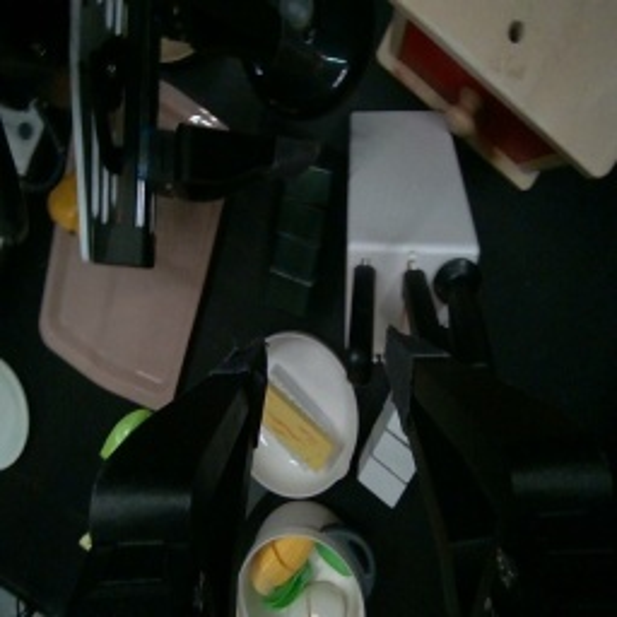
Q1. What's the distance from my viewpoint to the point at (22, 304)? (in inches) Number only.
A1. 14.7

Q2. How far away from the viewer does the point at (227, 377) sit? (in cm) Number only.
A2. 10.8

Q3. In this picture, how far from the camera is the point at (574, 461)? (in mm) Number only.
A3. 72

